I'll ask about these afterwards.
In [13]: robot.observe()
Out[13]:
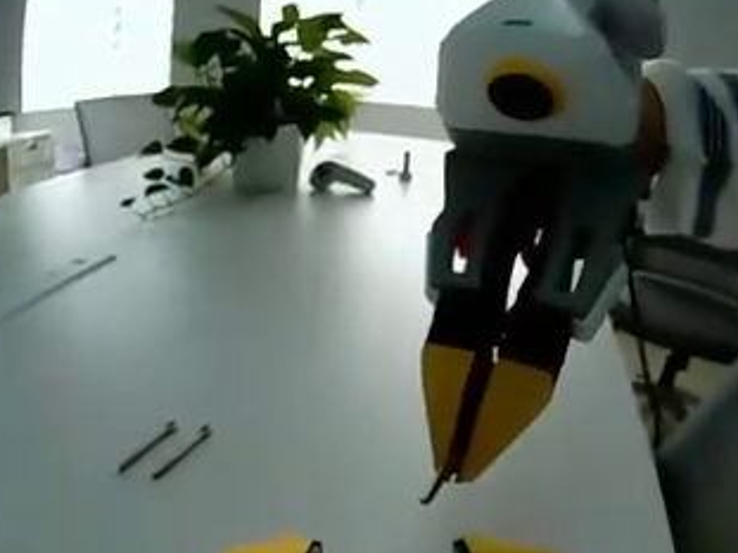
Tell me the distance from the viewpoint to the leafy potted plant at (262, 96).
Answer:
Its depth is about 82.9 cm.
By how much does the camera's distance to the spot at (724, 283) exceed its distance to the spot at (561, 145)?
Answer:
127.9 cm behind.
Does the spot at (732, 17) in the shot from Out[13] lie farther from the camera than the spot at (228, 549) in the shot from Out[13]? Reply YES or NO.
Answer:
YES
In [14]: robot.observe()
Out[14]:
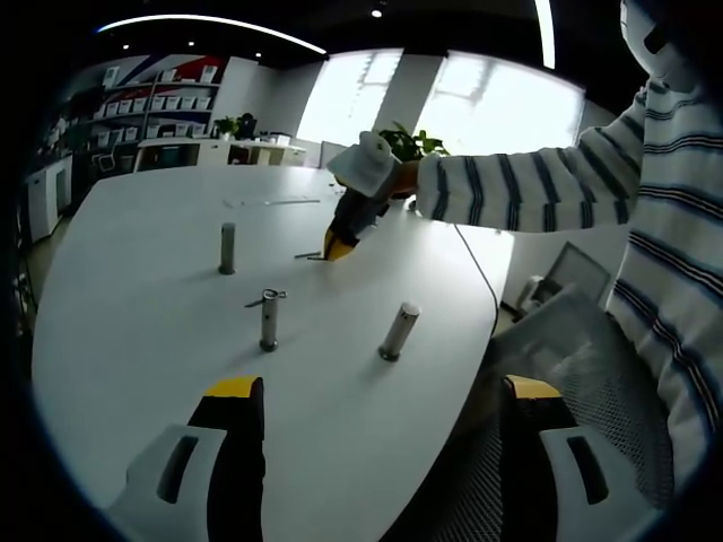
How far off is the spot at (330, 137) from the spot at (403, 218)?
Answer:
My estimate is 325.9 cm.
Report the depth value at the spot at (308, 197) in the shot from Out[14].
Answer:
Estimated at 70.6 cm.
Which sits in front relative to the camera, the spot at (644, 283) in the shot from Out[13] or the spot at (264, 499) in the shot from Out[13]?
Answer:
That would be the spot at (264, 499) in the shot from Out[13].
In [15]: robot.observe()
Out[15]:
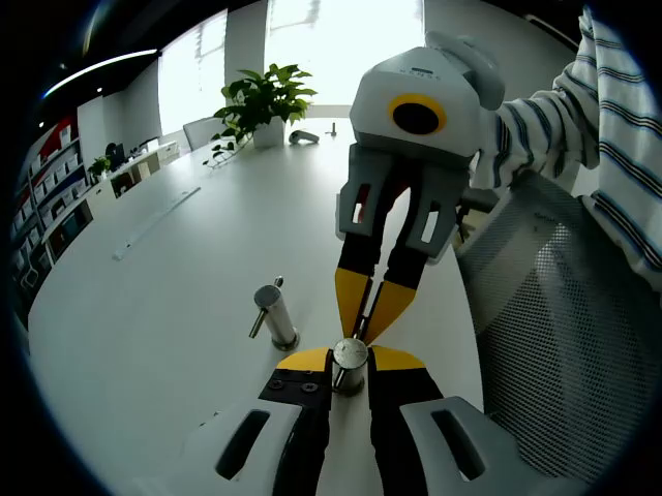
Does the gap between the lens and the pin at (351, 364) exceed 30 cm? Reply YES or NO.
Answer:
NO
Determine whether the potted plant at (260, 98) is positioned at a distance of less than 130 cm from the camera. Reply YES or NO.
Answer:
YES
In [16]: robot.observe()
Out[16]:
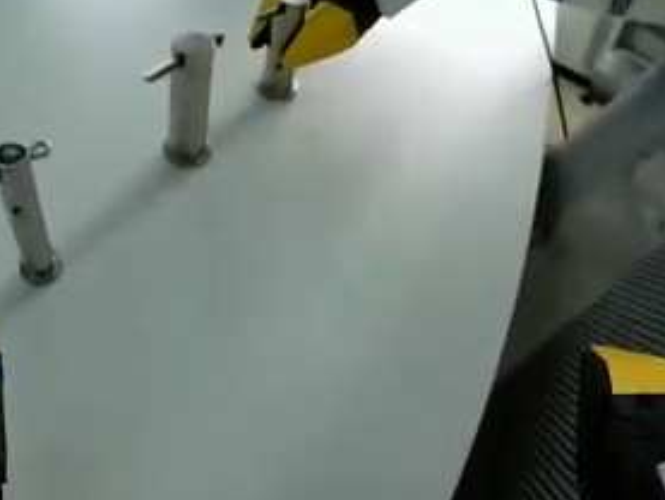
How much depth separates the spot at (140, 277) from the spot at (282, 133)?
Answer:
Around 8.2 cm deeper.
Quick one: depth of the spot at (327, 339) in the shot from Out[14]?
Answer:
Approximately 24.5 cm.
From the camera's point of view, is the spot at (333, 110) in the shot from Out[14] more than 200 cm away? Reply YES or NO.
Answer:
YES
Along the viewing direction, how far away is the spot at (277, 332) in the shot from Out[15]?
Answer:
That's 15.9 cm.
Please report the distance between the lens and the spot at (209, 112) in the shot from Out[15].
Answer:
Close to 220.8 cm.
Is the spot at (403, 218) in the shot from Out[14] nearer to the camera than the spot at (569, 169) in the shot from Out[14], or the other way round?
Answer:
the spot at (569, 169) in the shot from Out[14]
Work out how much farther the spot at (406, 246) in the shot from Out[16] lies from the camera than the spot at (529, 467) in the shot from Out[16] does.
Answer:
5.3 cm, approximately.
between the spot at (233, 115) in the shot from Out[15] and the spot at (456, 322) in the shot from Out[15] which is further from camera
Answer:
The spot at (233, 115) in the shot from Out[15] is deeper.
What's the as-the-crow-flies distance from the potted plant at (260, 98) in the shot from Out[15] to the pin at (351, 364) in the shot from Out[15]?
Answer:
Best guess: 87.9 cm.
